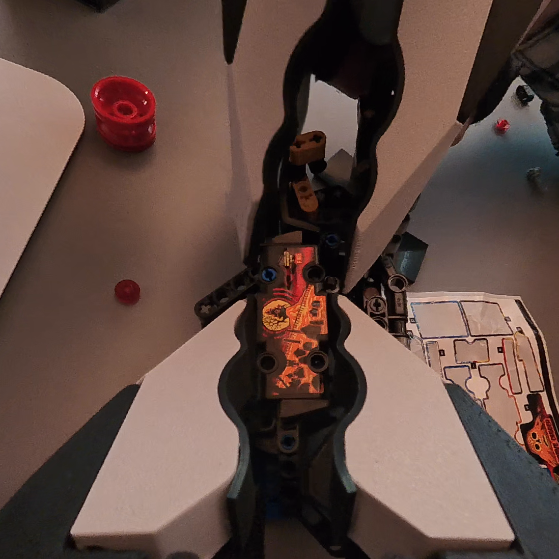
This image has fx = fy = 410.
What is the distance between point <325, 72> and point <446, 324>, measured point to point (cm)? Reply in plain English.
The distance of point <325, 72> from point <446, 324> is about 14.8cm.

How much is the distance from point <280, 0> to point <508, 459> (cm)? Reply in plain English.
Between point <280, 0> and point <508, 459>, the distance is 14.3cm.

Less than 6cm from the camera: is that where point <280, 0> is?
No.

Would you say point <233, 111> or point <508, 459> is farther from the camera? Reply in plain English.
Between point <233, 111> and point <508, 459>, the one lying at greater depth is point <233, 111>.

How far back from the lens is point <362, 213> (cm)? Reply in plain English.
The camera is separated from point <362, 213> by 13.9cm.

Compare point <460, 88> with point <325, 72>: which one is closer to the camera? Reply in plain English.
Point <460, 88> and point <325, 72> differ in depth, and the closer of them is point <460, 88>.

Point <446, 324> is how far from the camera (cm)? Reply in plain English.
Relative to the camera, point <446, 324> sits at a depth of 23.9cm.

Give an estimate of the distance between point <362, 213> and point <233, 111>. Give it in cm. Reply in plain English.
The vector from point <362, 213> to point <233, 111> has a length of 5.5cm.

